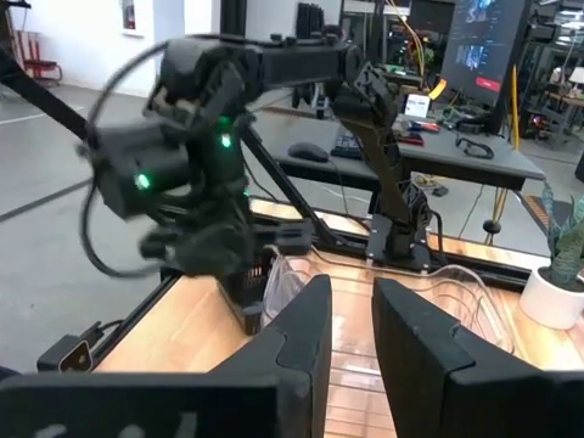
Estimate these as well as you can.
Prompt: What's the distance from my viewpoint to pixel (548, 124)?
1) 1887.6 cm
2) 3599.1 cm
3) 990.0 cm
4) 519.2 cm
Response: 4)

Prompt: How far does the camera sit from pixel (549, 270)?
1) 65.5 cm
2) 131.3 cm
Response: 1)

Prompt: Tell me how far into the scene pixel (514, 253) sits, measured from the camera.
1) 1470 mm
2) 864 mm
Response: 2)

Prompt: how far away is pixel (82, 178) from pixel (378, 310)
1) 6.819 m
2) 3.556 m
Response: 2)

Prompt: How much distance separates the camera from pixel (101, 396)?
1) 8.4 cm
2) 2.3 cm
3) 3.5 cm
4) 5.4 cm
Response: 3)

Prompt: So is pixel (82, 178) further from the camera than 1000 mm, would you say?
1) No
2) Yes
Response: 2)

